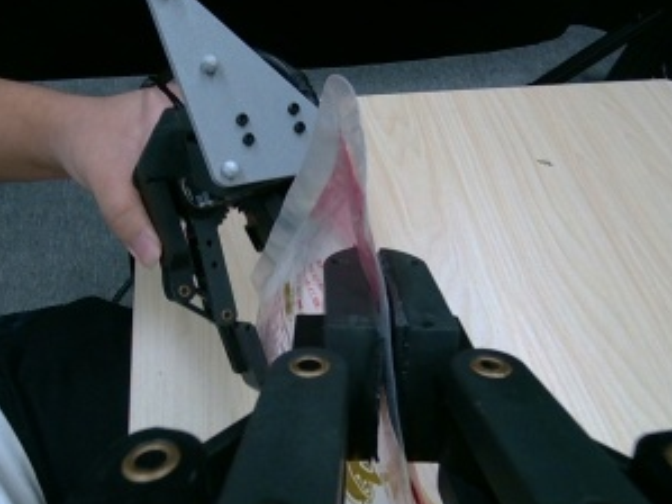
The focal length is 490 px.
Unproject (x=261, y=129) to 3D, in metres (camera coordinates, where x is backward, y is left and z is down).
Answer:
(-0.178, 0.027, -0.044)

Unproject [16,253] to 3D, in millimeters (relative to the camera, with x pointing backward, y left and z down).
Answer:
(-1051, 699, 3)

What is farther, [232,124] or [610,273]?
[610,273]

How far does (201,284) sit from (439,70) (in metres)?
1.409

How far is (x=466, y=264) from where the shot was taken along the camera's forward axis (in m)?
0.402

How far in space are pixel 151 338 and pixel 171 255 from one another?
0.159 m

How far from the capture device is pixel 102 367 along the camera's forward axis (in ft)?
1.306

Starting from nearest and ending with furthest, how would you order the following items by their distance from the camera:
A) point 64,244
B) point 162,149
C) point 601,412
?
point 162,149 → point 601,412 → point 64,244

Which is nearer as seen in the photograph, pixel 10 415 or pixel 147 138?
pixel 147 138

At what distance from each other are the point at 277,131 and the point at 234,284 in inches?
8.42

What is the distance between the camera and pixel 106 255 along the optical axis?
106.7 cm

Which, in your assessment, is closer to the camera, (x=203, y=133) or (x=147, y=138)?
(x=203, y=133)

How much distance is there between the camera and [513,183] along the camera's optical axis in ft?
1.490

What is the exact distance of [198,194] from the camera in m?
0.211

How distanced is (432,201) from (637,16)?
124.8 centimetres

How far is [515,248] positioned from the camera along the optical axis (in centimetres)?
41.5

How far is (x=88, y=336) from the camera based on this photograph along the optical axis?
0.418 m

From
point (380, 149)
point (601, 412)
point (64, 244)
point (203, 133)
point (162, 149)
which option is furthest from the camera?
point (64, 244)

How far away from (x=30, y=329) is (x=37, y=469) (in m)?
0.127

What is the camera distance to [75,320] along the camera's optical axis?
17.14 inches

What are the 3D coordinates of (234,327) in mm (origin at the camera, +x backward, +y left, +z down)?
(-220, 46, 34)

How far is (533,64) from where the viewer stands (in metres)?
1.519
